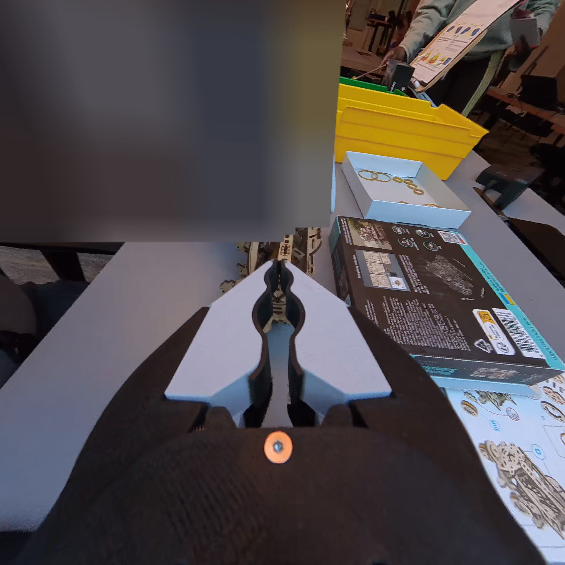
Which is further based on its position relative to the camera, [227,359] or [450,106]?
[450,106]

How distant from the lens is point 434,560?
0.122 feet

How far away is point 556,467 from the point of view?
0.181m

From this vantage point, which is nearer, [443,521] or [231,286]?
[443,521]

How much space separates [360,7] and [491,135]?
3389 millimetres

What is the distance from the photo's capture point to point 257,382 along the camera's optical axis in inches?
2.81

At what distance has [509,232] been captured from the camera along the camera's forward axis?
0.417 m

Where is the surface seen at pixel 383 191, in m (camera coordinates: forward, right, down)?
(0.451, 0.193, -0.173)

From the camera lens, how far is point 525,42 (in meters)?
1.010

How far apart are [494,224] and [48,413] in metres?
0.634

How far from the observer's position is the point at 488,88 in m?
1.152

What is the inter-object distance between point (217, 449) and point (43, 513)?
6.55 inches

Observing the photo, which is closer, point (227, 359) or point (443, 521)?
point (443, 521)

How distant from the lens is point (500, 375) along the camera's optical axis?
0.201 metres

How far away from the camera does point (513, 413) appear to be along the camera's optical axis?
0.665 feet

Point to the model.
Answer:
(293, 247)

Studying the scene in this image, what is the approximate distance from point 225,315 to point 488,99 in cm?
339.4

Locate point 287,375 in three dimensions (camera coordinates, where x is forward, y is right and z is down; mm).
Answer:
(197, 4, 78)
